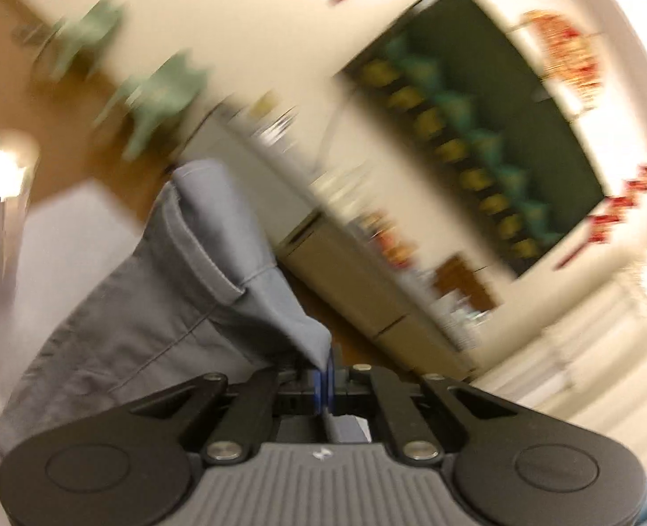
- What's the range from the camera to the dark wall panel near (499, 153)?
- 131 centimetres.
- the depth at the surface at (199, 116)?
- 152 centimetres.
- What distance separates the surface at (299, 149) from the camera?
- 153 centimetres.
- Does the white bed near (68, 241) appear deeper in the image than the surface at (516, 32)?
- No.
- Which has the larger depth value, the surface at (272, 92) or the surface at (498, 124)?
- The surface at (272, 92).
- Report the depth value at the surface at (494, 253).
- 161 centimetres.
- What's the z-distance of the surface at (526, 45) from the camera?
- 111 centimetres.
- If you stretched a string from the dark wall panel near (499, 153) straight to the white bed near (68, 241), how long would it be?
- 157 centimetres.
